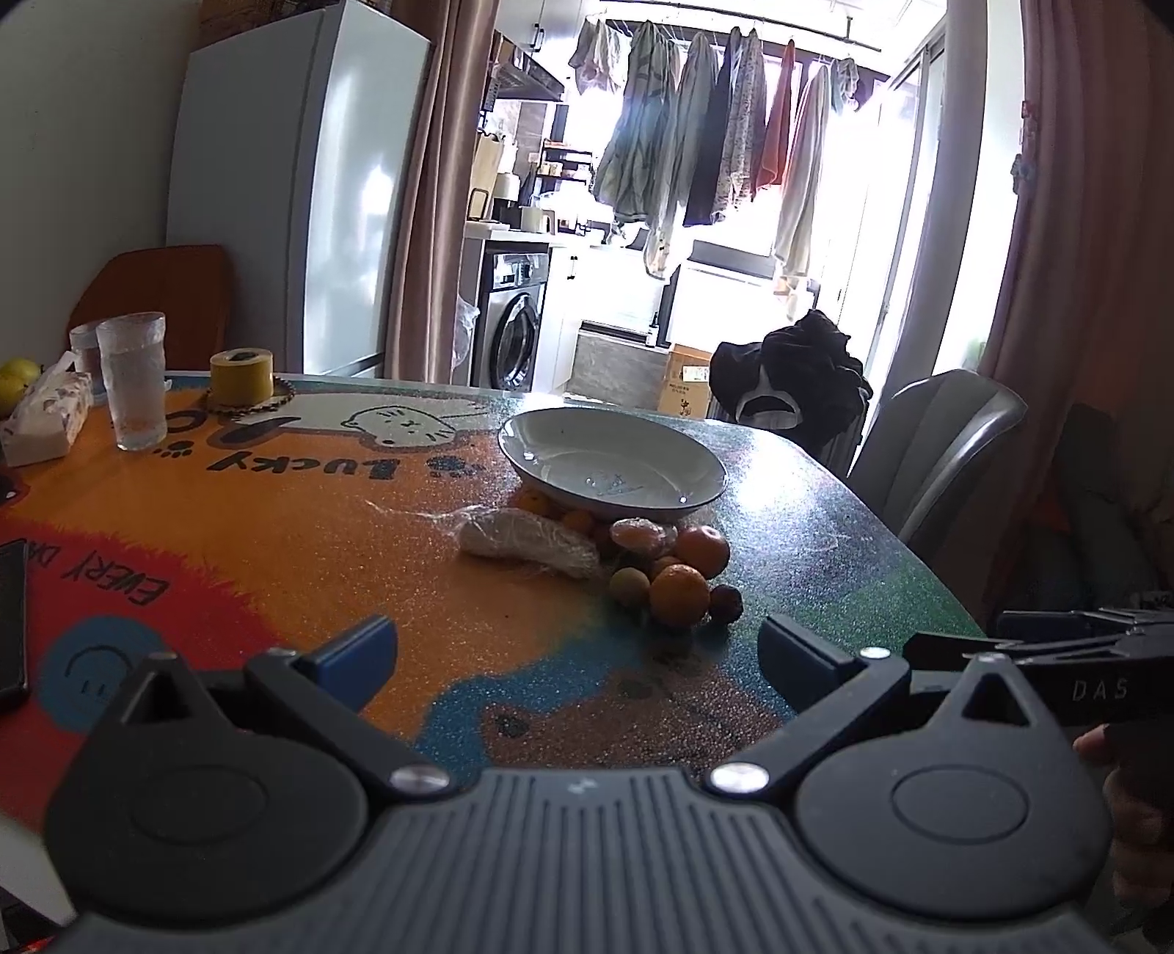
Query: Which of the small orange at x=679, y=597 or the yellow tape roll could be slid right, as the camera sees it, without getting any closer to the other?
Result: the small orange
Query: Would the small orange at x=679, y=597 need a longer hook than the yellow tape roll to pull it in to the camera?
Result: no
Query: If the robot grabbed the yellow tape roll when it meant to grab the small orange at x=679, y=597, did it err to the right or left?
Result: left
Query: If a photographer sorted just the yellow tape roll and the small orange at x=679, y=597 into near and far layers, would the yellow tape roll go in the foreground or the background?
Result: the background
